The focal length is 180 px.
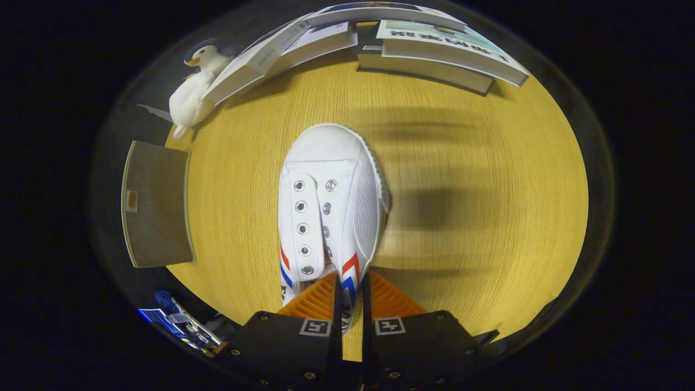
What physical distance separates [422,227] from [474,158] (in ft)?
0.312

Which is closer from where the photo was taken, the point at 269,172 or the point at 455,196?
the point at 455,196

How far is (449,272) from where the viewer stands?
0.482 feet

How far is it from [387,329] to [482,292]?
0.520 ft

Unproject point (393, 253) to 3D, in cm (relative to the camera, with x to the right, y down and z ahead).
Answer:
(3.9, 5.6, 16.2)

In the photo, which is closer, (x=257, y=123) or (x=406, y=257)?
(x=406, y=257)

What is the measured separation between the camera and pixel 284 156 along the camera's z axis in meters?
0.191

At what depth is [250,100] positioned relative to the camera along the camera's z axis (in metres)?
0.215

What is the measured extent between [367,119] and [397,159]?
5.9 cm

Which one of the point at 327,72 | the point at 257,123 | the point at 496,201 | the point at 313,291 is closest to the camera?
the point at 313,291

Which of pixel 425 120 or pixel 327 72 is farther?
pixel 327 72

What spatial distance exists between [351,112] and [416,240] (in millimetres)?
166

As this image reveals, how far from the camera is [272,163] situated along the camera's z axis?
0.196 metres

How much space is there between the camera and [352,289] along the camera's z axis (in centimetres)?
12.0

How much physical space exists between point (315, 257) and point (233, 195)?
0.178 m

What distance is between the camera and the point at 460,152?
145mm

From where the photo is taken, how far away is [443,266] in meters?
0.149

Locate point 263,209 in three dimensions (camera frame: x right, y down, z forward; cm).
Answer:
(-11.0, 1.0, 19.9)

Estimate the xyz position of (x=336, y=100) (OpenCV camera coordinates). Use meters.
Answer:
(-0.019, -0.137, 0.175)

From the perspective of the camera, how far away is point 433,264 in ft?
0.498

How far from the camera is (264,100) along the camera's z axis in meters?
0.205

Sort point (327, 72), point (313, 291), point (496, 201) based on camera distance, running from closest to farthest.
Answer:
1. point (313, 291)
2. point (496, 201)
3. point (327, 72)

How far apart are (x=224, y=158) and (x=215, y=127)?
0.108 meters
